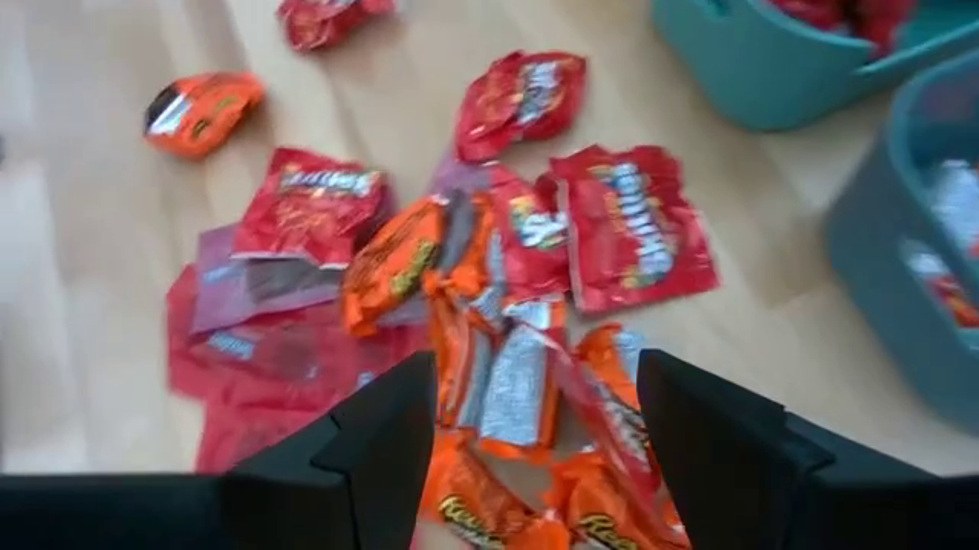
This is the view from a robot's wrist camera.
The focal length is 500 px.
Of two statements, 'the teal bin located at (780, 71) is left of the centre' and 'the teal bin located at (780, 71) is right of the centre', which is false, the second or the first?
the first
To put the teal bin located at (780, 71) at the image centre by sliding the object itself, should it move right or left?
left
